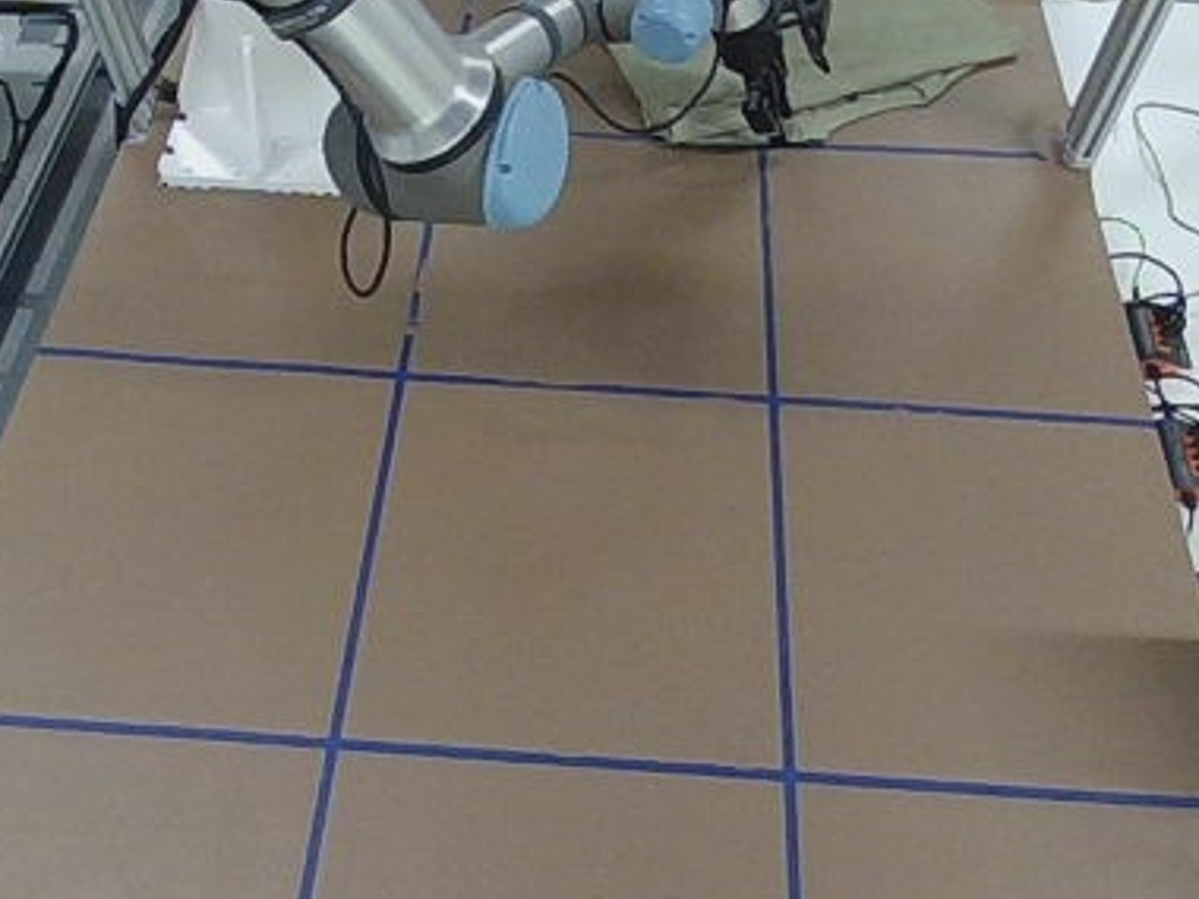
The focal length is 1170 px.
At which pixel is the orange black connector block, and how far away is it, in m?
(1156, 323), 1.381 m
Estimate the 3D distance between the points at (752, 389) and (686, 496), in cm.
16.0
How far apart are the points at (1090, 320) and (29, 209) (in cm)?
207.7
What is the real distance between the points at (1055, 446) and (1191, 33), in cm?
94.6
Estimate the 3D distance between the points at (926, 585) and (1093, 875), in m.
0.282
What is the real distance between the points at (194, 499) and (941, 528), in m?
0.745
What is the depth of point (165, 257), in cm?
135.5
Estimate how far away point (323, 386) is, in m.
1.250
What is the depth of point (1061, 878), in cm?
95.9
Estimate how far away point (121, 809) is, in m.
0.992
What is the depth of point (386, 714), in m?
1.040
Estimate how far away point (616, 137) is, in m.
1.464
